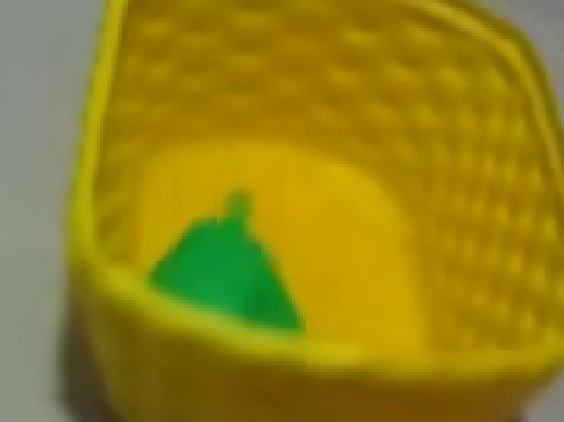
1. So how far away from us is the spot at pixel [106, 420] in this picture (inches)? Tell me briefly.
Measured from the camera, the spot at pixel [106, 420] is 15.2in away.
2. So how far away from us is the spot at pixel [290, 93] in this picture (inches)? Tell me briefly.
Measured from the camera, the spot at pixel [290, 93] is 19.1in away.
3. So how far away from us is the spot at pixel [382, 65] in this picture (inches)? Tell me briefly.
Measured from the camera, the spot at pixel [382, 65] is 18.7in away.
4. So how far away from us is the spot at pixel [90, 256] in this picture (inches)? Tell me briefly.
Measured from the camera, the spot at pixel [90, 256] is 11.8in away.
